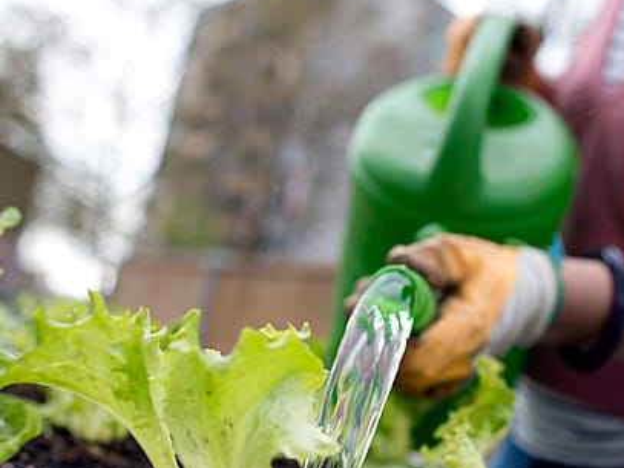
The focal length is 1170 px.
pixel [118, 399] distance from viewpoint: 0.57 meters
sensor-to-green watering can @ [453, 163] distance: 0.88 meters
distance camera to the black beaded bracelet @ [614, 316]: 0.85 meters
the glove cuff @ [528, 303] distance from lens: 0.82 meters
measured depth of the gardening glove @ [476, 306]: 0.79 meters
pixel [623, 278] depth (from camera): 0.85 meters
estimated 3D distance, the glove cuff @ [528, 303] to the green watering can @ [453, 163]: 0.13 meters
